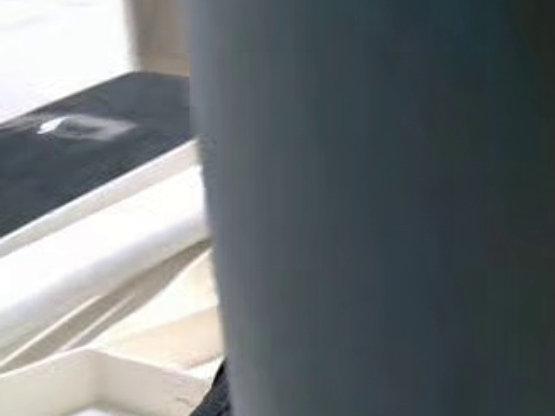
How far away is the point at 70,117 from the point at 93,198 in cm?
32.1

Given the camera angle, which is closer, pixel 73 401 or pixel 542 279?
pixel 542 279

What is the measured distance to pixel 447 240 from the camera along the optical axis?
0.162ft

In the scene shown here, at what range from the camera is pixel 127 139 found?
0.708 m

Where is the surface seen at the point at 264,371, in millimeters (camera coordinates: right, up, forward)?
(-1, -14, 61)

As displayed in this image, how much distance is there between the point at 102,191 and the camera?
1.614ft

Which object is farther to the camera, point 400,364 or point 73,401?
point 73,401

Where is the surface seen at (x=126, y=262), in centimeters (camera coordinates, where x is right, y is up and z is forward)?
(-8.2, -3.1, 39.6)

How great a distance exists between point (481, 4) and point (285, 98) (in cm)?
1.6

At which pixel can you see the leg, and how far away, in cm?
[513,242], 4.8 cm

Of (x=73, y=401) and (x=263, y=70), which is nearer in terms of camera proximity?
(x=263, y=70)

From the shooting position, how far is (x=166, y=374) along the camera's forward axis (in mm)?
323

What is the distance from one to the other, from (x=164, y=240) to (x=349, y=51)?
37.9 centimetres

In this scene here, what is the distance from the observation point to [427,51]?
4.7 centimetres

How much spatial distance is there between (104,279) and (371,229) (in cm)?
34.8

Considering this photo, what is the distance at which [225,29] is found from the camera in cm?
5.4

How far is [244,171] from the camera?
56 mm

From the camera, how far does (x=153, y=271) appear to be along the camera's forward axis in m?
0.407
